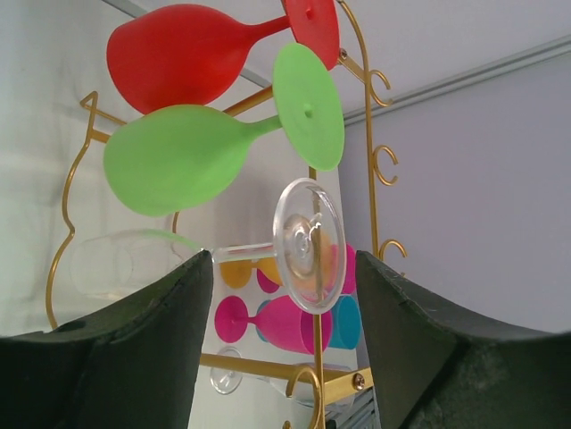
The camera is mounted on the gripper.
Q: Robot, is the gold rack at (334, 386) under 2 inches from your finger tips?
Options: Yes | No
A: No
